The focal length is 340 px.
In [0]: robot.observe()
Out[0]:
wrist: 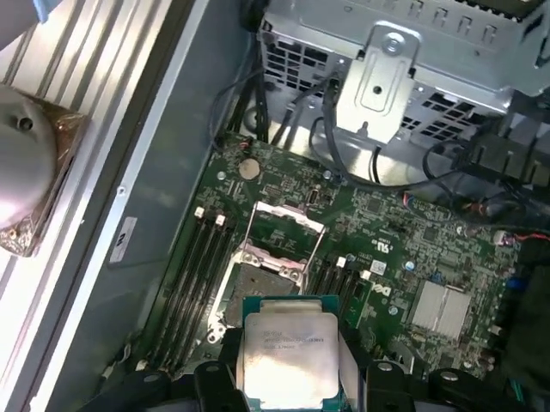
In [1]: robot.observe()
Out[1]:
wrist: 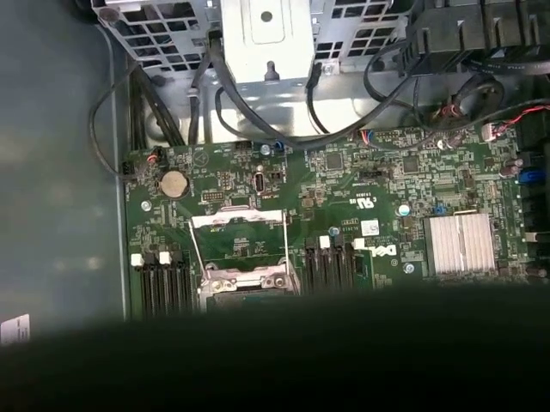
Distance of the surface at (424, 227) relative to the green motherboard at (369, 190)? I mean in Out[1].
5.0 centimetres.
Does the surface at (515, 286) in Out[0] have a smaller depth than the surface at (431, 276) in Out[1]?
No.
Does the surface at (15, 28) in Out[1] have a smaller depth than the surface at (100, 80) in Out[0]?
Yes.
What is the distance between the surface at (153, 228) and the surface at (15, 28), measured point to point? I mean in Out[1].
14.5 centimetres.
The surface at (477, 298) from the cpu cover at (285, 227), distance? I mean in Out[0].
19.0 centimetres.
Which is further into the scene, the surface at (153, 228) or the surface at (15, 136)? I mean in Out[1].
The surface at (153, 228).
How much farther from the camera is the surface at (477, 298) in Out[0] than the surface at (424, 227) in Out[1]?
5.7 centimetres.
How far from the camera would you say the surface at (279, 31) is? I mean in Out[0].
25.3 centimetres.
